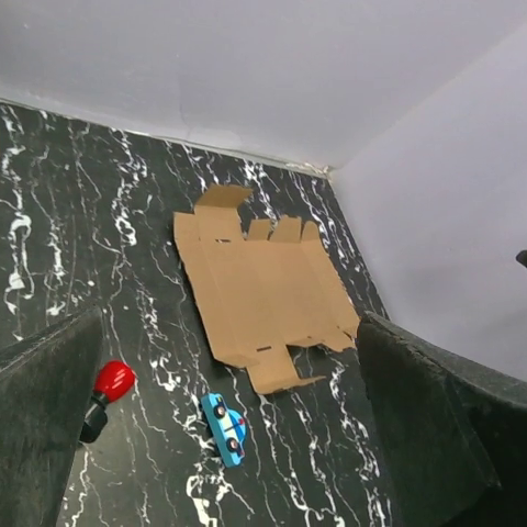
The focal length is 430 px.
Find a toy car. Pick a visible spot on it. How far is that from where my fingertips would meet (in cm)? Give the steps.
Where the fingertips would meet: pixel (227, 321), depth ≈ 14.9 cm
Toy car: pixel (226, 423), depth ≈ 48.9 cm
Ahead = object depth − fingertip depth = 48.9 − 14.9 = 34.0 cm
Right of the fingertips ≈ -0.5 cm
Down from the fingertips ≈ 16.0 cm
Distance = √(ahead² + right² + down²) = √(34.0² + (-0.5)² + 16.0²) = 37.6 cm
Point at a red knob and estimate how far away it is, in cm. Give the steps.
Location: (116, 378)
Edge pixels: (103, 394), (127, 365)
Size in pixels = √((127 − 103)² + (394 − 365)²) = 38 px
Physical size ≈ 3.5 cm
Depth = focal length × physical size / size in pixels = 430 × 3.5 / 38 = 39.6 cm
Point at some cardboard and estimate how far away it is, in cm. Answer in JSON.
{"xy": [270, 293], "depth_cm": 67.4}
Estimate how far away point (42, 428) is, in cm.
10.2
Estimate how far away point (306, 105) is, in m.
0.788
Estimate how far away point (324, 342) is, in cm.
65.7
